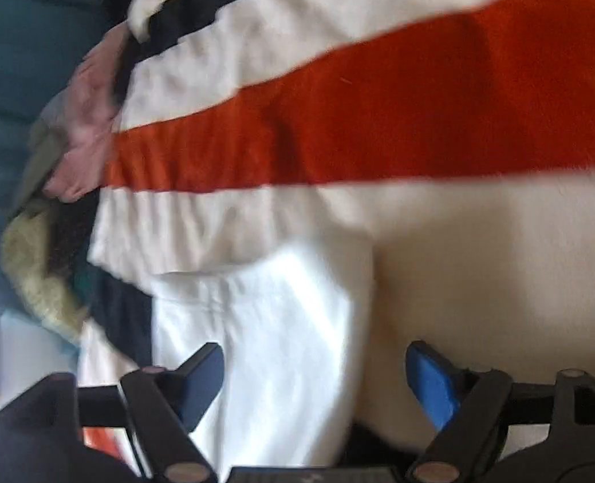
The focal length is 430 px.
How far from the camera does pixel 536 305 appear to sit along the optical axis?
124mm

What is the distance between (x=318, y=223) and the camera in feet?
0.739

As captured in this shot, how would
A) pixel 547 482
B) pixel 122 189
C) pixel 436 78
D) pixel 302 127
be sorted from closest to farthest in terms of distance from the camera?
pixel 547 482
pixel 436 78
pixel 302 127
pixel 122 189

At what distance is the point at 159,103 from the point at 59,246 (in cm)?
92.1

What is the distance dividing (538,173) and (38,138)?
1.595 metres

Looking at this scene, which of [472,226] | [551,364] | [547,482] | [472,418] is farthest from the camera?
[472,226]

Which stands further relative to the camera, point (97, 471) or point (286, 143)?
point (286, 143)

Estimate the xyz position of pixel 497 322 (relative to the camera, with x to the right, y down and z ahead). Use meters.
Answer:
(0.069, 0.028, 0.135)

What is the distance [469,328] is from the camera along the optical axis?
14.4 cm

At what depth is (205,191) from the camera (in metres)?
0.352

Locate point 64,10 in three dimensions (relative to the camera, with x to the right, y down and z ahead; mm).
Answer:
(-1008, -994, 1441)

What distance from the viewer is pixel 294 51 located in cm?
29.2

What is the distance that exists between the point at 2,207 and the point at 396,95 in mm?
1664

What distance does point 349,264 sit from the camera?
0.174 meters

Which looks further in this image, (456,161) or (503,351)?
(456,161)

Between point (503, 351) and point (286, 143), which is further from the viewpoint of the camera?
point (286, 143)

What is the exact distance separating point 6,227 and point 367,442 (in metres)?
1.575

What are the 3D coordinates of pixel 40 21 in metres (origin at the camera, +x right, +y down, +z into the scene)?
(-1.090, -0.933, 1.391)

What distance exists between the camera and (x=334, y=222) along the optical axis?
21.6 cm

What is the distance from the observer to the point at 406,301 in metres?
0.169

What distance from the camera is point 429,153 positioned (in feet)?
0.580

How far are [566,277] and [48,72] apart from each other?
1.872 m

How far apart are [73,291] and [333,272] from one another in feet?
4.167
